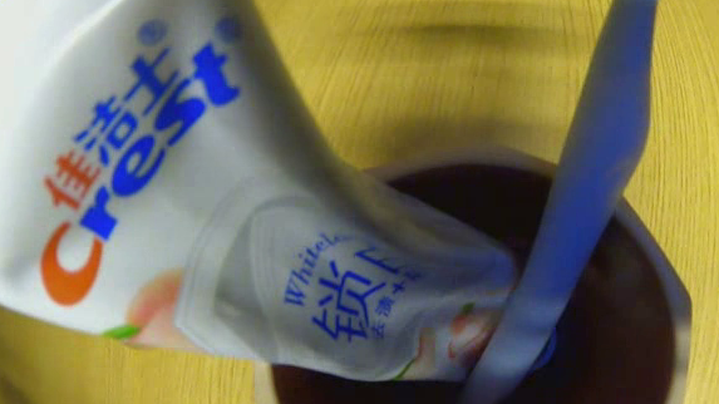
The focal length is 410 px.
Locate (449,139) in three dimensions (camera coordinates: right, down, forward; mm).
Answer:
(41, -33, 183)

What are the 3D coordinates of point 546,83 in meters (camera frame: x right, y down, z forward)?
(0.088, -0.069, 0.176)

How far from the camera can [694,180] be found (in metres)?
0.134

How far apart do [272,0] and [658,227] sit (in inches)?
11.81

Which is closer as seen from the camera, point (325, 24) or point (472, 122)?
point (472, 122)

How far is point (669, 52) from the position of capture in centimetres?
15.7

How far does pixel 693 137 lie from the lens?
139 mm

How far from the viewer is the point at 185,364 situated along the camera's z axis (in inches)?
7.51

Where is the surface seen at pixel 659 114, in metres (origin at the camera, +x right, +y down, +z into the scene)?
(0.138, -0.053, 0.149)

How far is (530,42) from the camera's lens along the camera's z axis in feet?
0.612

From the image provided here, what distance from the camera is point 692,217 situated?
0.424ft

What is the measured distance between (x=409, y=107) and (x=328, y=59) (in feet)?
0.220

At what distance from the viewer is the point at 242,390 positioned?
0.174 meters

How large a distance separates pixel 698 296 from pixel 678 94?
114 mm

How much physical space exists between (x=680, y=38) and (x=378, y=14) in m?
0.181

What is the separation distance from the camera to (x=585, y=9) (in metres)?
0.182

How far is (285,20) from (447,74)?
0.438 feet

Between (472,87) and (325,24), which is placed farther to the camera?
(325,24)

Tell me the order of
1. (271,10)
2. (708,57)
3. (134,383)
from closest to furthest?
(708,57) < (134,383) < (271,10)

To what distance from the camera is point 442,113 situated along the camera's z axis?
189 millimetres

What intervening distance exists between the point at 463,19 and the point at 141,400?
12.62 inches

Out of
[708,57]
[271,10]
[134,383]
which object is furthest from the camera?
[271,10]

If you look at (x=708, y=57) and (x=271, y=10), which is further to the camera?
(x=271, y=10)
